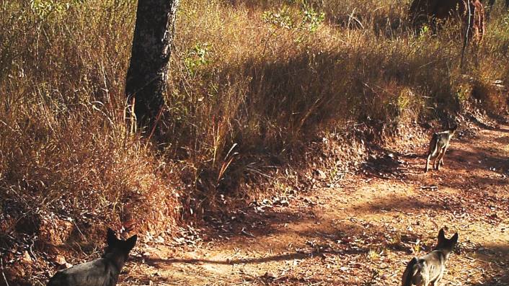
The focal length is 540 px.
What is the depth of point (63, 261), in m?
5.211
